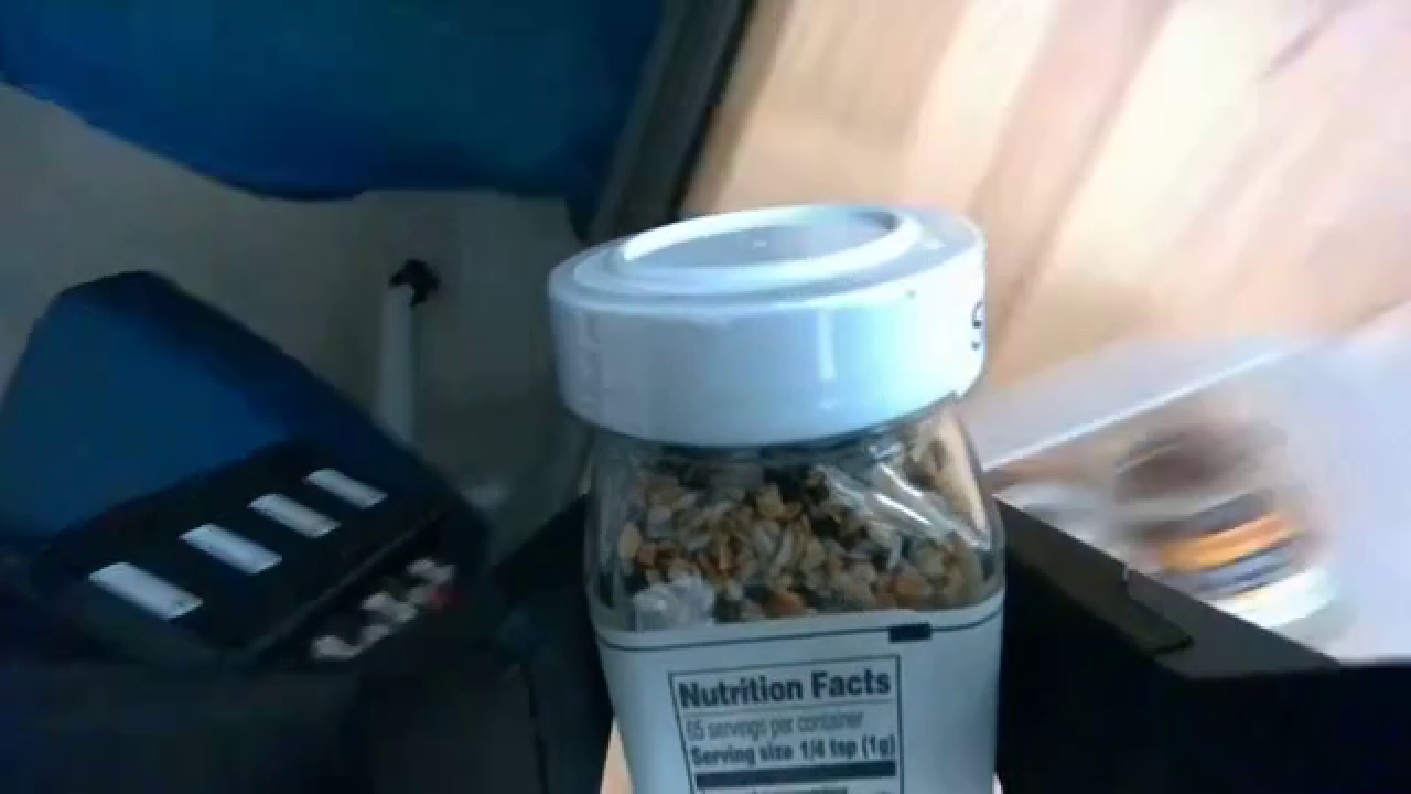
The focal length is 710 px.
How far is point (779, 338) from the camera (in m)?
0.059
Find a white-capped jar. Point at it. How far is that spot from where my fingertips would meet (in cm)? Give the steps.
Where the fingertips would meet: pixel (772, 515), depth ≈ 10.9 cm
White-capped jar: pixel (770, 508), depth ≈ 6.4 cm
Ahead = object depth − fingertip depth = 6.4 − 10.9 = -4.5 cm
Right of the fingertips ≈ -0.4 cm
Down from the fingertips ≈ -0.8 cm
Total distance = √(ahead² + right² + down²) = √((-4.5)² + (-0.4)² + (-0.8)²) = 4.6 cm
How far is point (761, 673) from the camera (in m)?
0.067
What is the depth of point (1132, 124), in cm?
18.1
